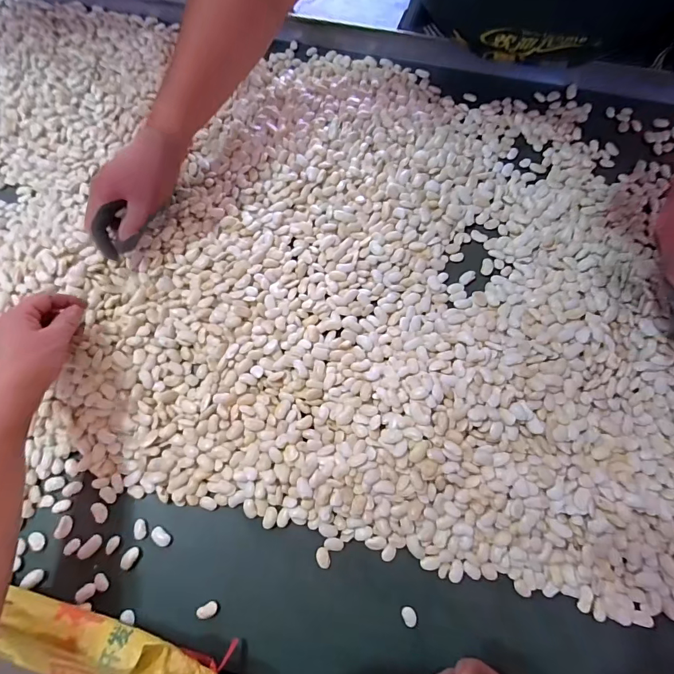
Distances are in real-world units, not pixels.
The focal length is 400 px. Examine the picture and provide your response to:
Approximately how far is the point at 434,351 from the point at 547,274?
16.4cm

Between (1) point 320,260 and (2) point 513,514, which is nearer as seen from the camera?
(2) point 513,514

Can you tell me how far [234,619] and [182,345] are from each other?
11.00 inches

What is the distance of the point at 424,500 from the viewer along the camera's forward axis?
383 millimetres

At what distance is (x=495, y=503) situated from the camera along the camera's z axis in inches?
14.70

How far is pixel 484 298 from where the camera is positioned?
0.471m

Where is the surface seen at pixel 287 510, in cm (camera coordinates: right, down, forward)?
(-4.9, 17.2, 39.7)

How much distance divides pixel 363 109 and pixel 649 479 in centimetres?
55.6

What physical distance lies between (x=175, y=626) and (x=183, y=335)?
283 mm

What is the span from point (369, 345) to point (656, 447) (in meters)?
0.301

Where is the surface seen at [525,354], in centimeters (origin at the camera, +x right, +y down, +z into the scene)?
(19.4, 1.8, 41.2)

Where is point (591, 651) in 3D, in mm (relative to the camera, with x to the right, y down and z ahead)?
(224, 278, 353)

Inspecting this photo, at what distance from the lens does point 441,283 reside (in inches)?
18.99

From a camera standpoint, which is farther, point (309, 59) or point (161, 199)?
point (309, 59)

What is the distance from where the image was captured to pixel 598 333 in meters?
0.413

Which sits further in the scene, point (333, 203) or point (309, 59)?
point (309, 59)

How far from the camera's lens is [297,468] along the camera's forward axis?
0.400 metres

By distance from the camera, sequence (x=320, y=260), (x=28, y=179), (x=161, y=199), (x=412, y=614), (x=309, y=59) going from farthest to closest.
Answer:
(x=309, y=59)
(x=28, y=179)
(x=320, y=260)
(x=161, y=199)
(x=412, y=614)

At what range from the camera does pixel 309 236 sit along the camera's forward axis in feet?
1.686

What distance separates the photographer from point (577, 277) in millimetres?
447

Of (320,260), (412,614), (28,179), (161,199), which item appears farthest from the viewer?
(28,179)

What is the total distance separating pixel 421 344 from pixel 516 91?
435mm

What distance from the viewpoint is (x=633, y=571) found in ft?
1.198
